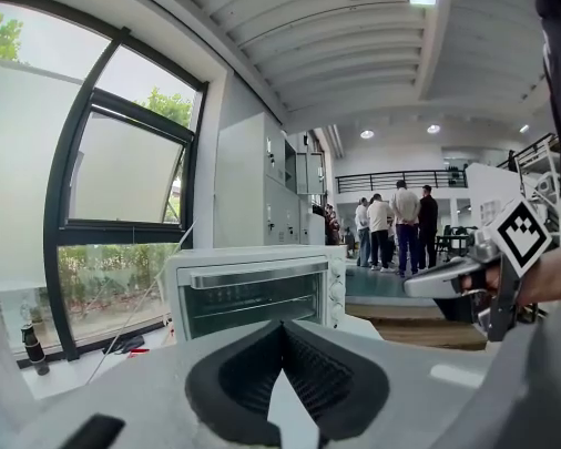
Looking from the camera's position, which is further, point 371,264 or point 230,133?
point 371,264

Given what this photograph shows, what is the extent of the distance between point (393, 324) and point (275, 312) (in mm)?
1703

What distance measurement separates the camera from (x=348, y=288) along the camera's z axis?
7.187 ft

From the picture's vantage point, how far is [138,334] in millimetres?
758

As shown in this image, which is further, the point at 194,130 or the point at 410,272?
the point at 410,272

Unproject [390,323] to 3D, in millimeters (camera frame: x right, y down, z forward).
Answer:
(1133, 989, 1352)

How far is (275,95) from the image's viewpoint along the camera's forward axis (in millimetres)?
1993

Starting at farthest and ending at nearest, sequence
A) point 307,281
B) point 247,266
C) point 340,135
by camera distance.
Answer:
1. point 340,135
2. point 307,281
3. point 247,266

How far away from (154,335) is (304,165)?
1782 mm

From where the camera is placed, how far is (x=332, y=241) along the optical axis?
317.3cm

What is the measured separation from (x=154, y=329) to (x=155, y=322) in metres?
0.062

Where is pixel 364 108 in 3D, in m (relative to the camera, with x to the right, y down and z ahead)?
(1.076, -1.536, 1.836)

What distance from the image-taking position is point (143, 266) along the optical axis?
39.50 inches

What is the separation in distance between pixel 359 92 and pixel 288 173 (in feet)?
5.487

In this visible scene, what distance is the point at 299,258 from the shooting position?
37.4 centimetres

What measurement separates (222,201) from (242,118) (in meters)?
0.962

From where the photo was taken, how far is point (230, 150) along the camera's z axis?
3.680ft

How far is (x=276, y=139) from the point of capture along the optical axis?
1.166 metres

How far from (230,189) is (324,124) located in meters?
1.956

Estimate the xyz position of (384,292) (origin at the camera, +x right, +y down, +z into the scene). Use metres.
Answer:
(1.385, 0.881, 1.907)

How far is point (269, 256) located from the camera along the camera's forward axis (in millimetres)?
338

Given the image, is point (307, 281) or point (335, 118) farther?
point (335, 118)

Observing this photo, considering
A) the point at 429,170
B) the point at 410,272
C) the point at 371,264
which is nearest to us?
the point at 410,272
